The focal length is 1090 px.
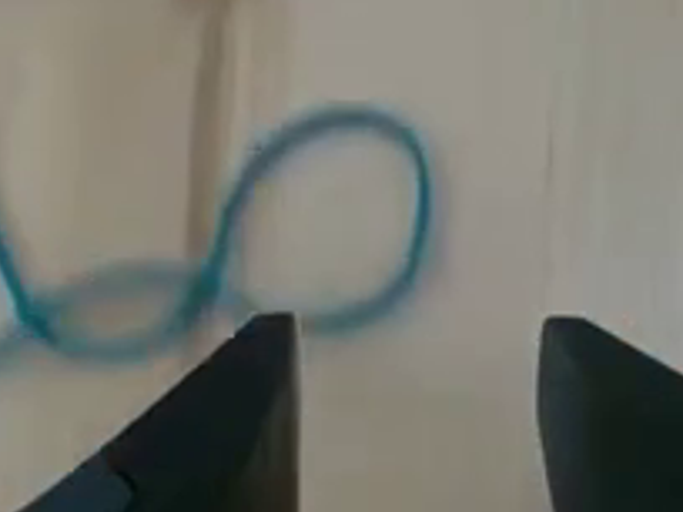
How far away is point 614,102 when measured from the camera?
0.601ft

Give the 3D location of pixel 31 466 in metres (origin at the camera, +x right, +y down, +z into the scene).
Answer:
(-0.052, 0.035, 0.185)

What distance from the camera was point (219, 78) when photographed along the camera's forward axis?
0.194 metres

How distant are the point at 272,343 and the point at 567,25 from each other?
11.0 centimetres

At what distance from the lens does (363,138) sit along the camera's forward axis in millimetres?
188

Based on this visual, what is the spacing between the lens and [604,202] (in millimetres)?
180

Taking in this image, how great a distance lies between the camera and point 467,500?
175 mm

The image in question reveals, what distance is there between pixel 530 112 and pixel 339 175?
3.4 centimetres

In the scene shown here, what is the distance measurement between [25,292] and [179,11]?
0.058 metres

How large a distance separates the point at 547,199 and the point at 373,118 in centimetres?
3.3

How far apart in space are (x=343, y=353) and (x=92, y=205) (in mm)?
52

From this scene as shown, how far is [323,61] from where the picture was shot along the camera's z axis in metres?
0.192

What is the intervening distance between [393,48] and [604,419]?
11.5cm

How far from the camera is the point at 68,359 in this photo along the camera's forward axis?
0.616 feet

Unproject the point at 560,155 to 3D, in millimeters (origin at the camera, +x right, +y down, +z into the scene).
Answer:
(37, -17, 183)

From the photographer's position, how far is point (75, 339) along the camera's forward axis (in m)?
0.188

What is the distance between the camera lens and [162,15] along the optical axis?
19.8 cm

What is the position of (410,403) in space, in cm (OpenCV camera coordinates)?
(1.1, 2.4, 17.9)
